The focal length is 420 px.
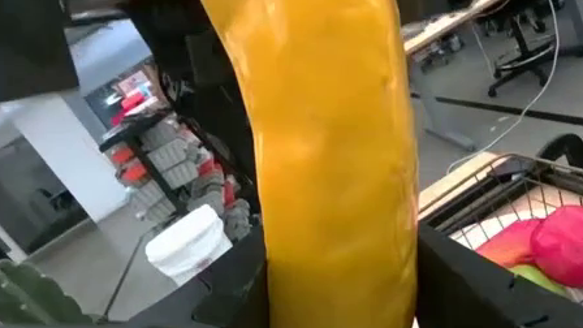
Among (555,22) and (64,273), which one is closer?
(555,22)

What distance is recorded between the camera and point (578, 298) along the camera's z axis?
41.6 centimetres

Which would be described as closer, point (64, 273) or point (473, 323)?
point (473, 323)

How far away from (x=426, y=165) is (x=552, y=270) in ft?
8.057

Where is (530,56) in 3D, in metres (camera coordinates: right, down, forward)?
(1.732, -0.777, 3.007)

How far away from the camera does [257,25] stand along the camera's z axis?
7.3 centimetres

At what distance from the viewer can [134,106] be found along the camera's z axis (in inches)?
114.12

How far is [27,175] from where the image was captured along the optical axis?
5157 millimetres

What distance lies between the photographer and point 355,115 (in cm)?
7.5

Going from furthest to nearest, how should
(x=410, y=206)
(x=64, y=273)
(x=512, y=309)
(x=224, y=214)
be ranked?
(x=64, y=273)
(x=224, y=214)
(x=410, y=206)
(x=512, y=309)

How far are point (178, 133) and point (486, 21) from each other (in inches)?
93.21

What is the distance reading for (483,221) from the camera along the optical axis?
0.639m

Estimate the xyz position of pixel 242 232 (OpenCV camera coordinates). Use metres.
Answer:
(-0.334, 0.471, 2.898)

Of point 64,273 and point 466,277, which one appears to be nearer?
point 466,277

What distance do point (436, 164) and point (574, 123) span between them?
79.3 centimetres

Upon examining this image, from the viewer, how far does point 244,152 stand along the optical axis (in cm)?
55.5

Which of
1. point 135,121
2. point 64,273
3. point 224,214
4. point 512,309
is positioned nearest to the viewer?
point 512,309

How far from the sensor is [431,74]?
4.379 m

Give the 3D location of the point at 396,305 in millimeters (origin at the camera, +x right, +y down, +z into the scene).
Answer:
(21, 29, 84)

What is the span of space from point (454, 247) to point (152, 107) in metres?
2.833

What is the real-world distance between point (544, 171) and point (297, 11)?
68.7 cm

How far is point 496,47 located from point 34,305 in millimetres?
3656

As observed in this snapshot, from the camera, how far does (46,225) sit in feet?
17.305
